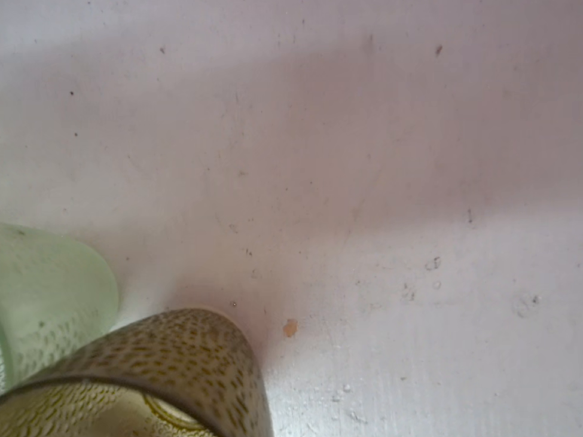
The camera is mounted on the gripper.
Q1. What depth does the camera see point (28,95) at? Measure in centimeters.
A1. approx. 17.0 cm

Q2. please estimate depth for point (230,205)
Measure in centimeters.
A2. approx. 16.6 cm

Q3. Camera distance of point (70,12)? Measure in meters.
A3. approx. 0.167 m

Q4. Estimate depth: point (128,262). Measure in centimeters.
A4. approx. 17.1 cm

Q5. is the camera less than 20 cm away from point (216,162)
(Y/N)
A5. Y

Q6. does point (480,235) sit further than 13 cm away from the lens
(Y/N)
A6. Y

